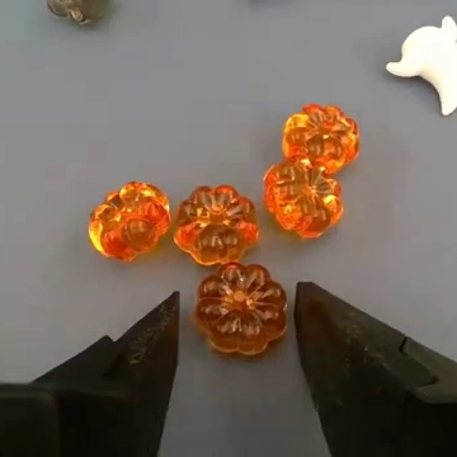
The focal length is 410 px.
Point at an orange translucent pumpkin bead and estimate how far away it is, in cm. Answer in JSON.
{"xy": [130, 220], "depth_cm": 11.4}
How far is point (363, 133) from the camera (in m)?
0.143
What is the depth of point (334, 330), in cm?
8.0
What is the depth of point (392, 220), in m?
0.128
